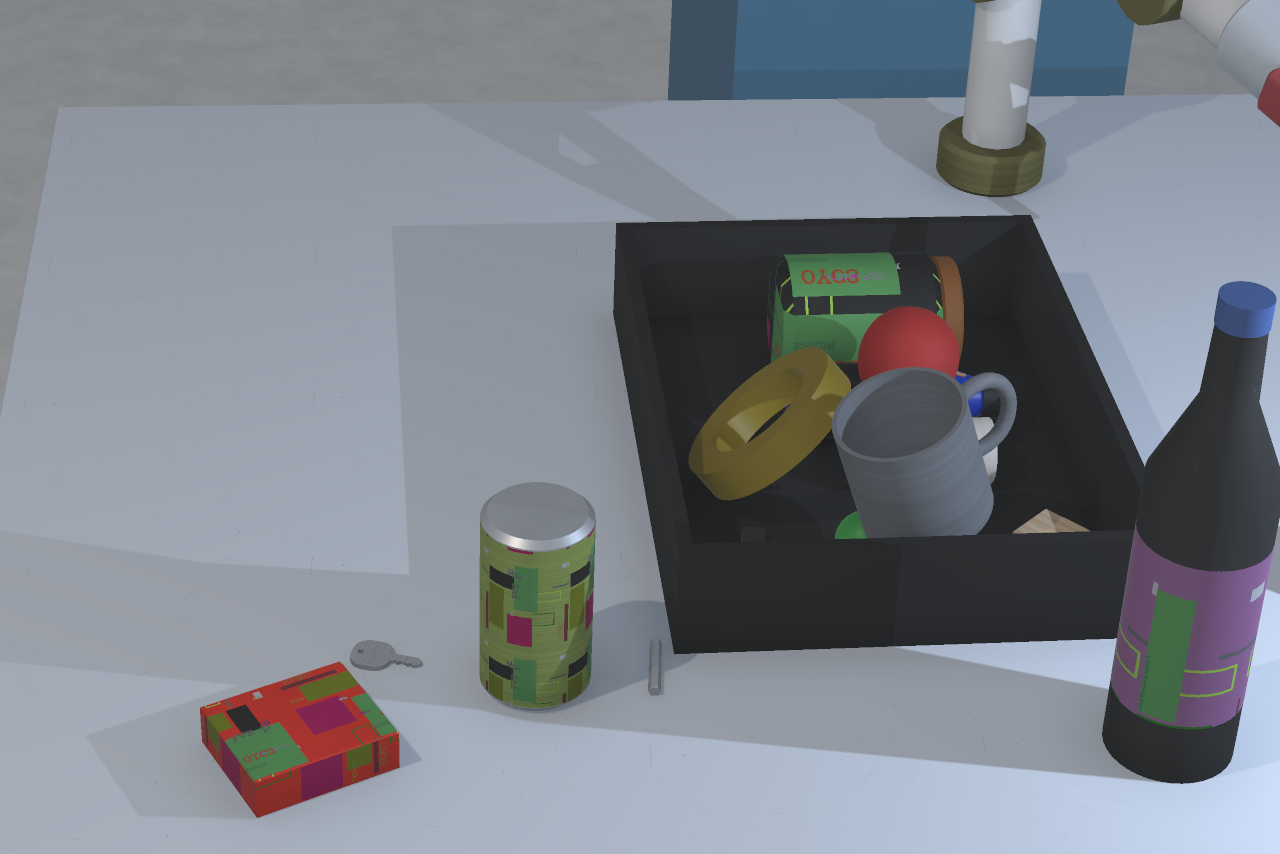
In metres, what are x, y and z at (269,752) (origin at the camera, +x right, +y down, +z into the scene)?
(-0.206, 0.181, 1.520)

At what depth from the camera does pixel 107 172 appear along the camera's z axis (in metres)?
2.14

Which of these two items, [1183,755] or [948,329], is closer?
[1183,755]

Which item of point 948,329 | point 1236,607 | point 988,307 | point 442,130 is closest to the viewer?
point 1236,607

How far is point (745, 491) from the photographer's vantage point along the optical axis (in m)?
1.73

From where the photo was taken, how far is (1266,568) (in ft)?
4.93

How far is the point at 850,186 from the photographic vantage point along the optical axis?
7.080ft

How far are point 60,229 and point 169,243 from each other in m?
0.09

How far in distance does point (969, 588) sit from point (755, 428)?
22.3cm

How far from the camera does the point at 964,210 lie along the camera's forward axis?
6.992 ft

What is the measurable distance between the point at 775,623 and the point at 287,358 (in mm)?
457

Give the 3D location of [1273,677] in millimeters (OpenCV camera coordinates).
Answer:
(382, 151, 1650)

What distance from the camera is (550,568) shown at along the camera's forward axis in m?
1.54

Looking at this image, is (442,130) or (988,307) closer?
(988,307)

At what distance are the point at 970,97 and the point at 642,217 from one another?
10.83 inches

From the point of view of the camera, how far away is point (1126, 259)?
207.5cm

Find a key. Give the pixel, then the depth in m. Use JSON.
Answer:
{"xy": [379, 656], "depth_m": 1.633}

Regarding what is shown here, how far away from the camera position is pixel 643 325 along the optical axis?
1824mm
